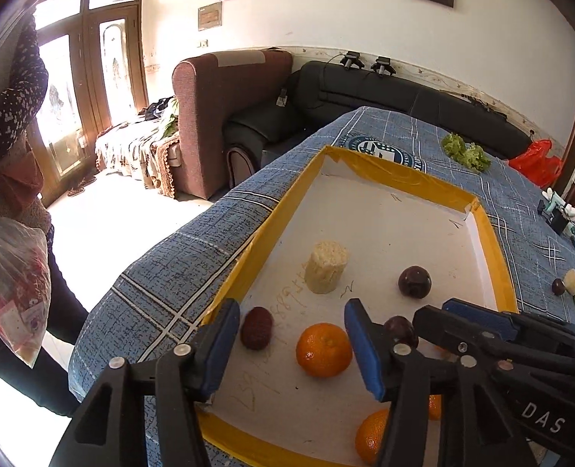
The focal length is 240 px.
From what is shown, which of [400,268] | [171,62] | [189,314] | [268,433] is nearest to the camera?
[268,433]

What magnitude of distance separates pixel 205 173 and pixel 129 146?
80.6cm

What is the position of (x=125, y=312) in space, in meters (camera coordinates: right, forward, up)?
(-0.126, 0.144, -0.060)

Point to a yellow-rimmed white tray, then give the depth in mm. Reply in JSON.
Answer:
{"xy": [378, 162], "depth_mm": 278}

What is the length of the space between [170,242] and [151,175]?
1.572m

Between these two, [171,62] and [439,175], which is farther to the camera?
[171,62]

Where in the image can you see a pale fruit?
(567, 285)

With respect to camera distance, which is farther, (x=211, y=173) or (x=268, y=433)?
(x=211, y=173)

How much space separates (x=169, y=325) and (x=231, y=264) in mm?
70

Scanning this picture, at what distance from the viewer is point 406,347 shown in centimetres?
7.2

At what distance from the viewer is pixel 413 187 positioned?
0.905ft

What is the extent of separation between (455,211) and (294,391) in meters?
0.298

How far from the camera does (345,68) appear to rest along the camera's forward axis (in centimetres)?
124.3

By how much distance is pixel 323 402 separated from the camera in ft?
0.382

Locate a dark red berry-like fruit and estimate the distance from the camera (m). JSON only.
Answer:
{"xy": [256, 327], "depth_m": 0.141}

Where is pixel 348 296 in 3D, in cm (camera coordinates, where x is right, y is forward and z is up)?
(4.8, 17.5, -4.9)

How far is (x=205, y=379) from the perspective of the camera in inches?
2.52

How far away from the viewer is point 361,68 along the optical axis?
1281 millimetres

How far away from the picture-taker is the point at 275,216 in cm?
18.5

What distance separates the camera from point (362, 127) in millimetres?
454
